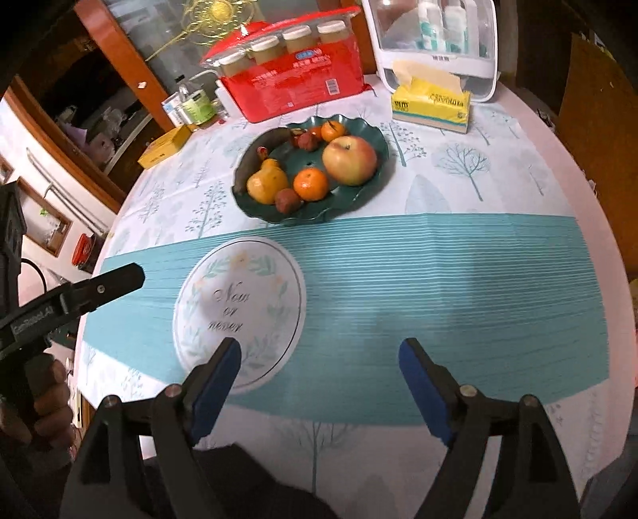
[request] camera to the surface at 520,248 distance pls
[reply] 22 centimeters.
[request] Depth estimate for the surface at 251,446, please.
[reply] 21 centimeters.
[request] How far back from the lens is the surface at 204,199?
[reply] 41 centimeters.
